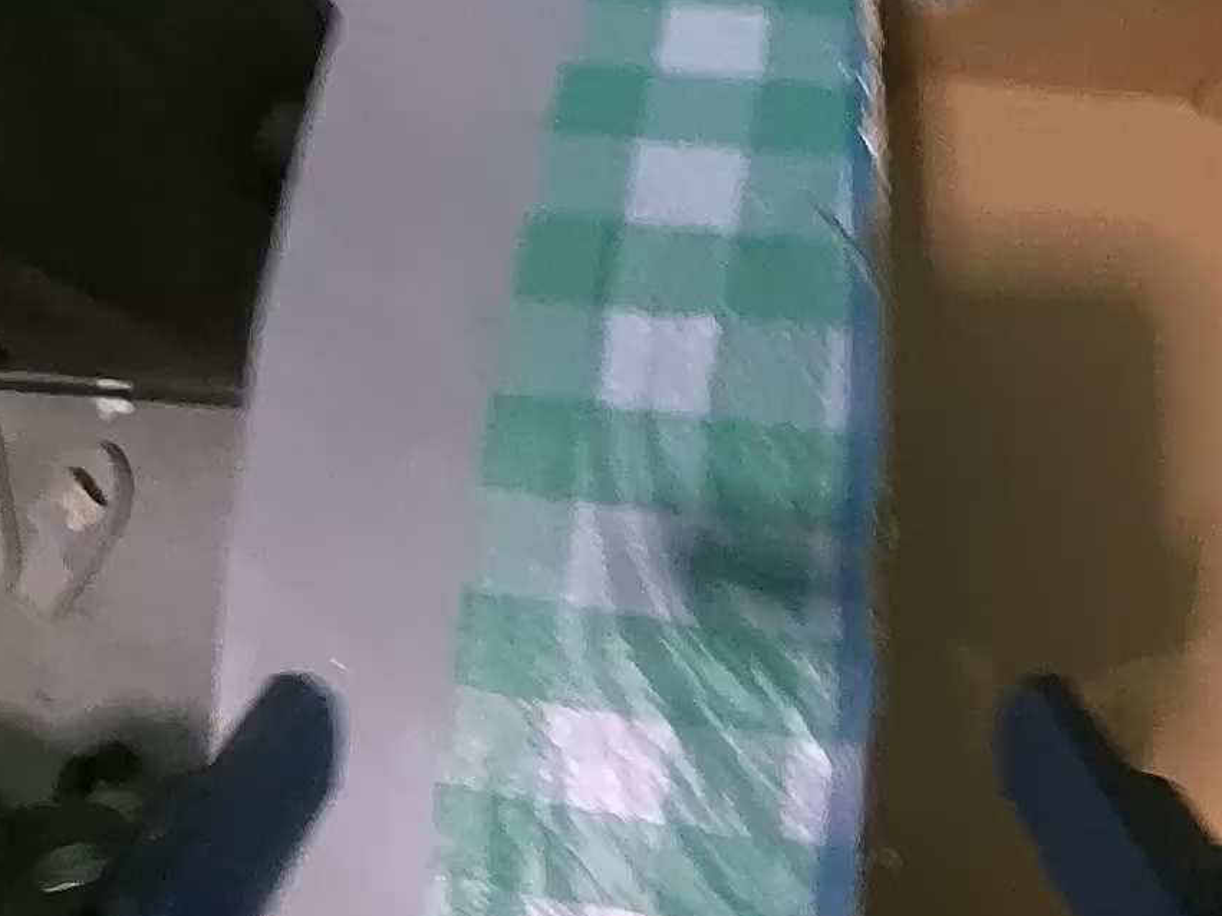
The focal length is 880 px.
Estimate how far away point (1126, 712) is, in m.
0.21
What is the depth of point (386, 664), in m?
0.24
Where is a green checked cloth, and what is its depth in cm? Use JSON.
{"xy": [651, 786], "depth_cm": 22.8}
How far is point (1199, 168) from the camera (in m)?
0.24
